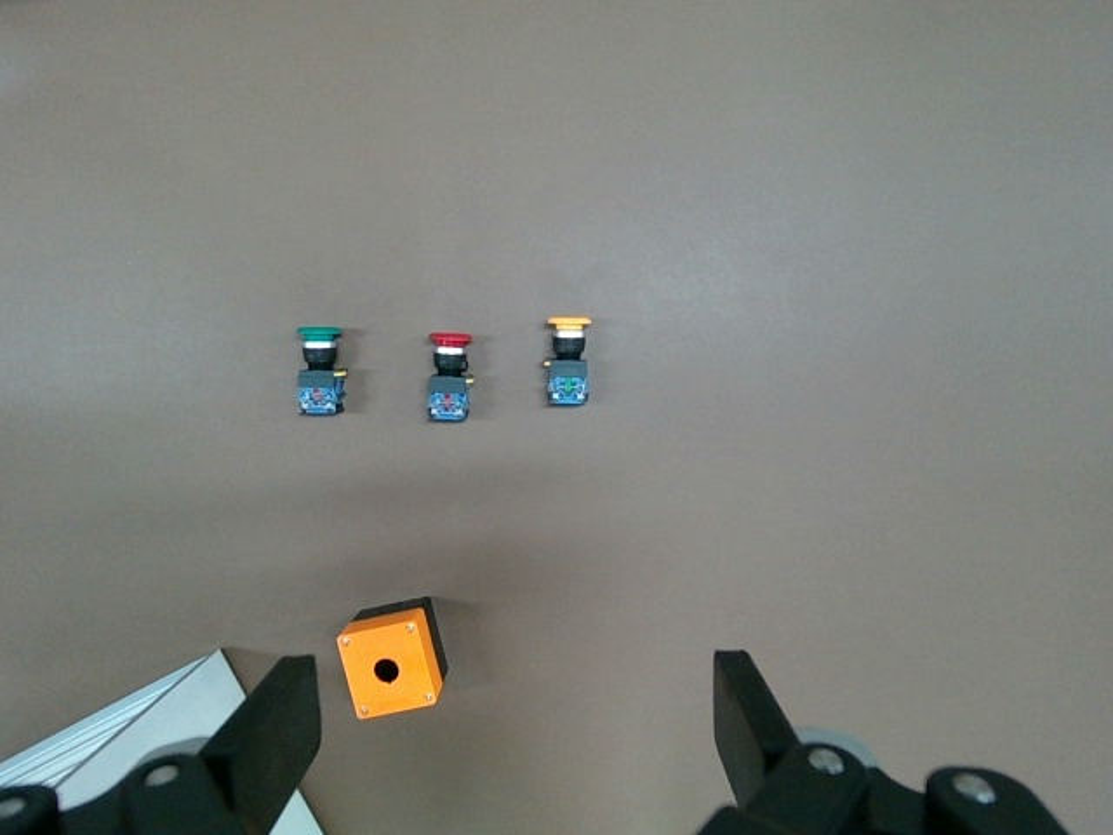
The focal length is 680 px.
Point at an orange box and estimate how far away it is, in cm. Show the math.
Pixel: (392, 653)
Edges: (345, 670), (441, 647)
Size in the image = sqrt((441 - 345)**2 + (670 - 647)**2) = 99 px
True size ~ 8.5 cm
Depth = focal length * true size / size in the image = 680 * 8.5 / 99 = 58.4 cm
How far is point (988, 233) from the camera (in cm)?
60.1
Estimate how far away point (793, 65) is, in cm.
58.9
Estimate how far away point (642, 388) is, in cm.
62.0
